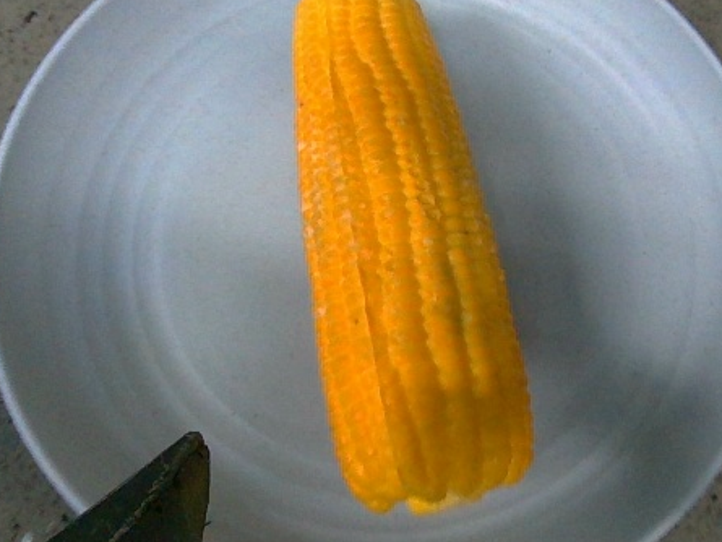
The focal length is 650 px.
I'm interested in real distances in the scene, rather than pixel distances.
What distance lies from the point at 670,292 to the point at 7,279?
191 millimetres

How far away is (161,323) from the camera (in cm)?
19.8

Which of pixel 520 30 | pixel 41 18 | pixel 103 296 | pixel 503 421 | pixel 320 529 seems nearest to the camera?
pixel 503 421

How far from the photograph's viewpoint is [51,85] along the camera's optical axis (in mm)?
202

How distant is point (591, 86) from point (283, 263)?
11.9 cm

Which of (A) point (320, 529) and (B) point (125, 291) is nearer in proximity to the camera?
(A) point (320, 529)

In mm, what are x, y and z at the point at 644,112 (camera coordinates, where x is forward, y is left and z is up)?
(207, -93, 52)

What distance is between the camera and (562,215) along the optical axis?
20.5 cm

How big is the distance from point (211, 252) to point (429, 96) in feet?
0.27

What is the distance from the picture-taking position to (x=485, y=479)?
0.478ft

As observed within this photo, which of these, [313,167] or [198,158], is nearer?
[313,167]

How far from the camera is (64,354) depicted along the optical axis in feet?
0.61

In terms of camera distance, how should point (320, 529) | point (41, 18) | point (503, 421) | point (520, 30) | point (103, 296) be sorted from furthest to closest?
point (41, 18), point (520, 30), point (103, 296), point (320, 529), point (503, 421)

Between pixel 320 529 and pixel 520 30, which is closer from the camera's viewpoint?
pixel 320 529

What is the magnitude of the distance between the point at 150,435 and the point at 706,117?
0.19 metres

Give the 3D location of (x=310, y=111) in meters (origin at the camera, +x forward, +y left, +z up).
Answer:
(0.183, 0.014, 0.044)

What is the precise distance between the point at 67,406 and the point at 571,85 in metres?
0.18

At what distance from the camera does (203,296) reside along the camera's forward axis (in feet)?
0.66

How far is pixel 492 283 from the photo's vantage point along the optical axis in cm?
16.2

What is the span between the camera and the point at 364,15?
0.617 feet

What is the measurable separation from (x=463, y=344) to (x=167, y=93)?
132mm

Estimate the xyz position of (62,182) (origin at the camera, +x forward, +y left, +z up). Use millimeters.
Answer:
(202, 88, 26)

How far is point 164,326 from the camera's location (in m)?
0.20
